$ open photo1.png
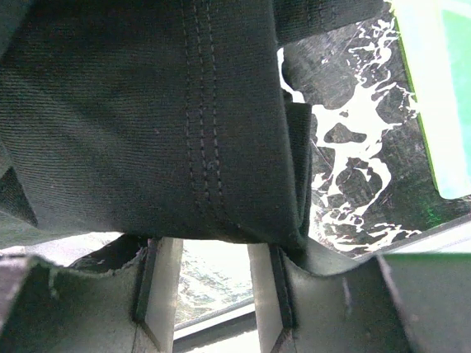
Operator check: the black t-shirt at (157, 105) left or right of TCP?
Left!
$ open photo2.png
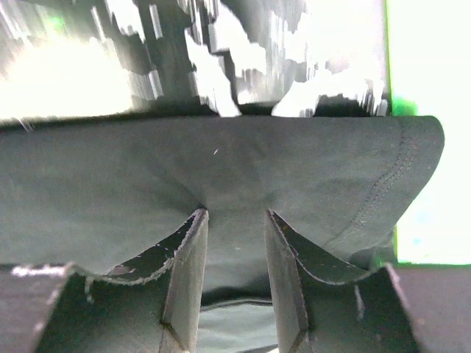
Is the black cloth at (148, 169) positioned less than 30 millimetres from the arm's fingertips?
No
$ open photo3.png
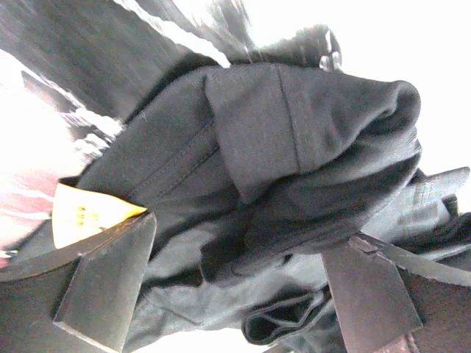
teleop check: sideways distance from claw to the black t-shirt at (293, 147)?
My estimate is 23 millimetres right.
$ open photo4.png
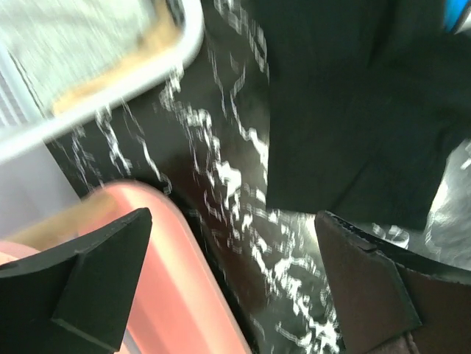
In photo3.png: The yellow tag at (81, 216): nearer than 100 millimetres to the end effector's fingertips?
Yes
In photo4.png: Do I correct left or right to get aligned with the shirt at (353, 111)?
That's right.
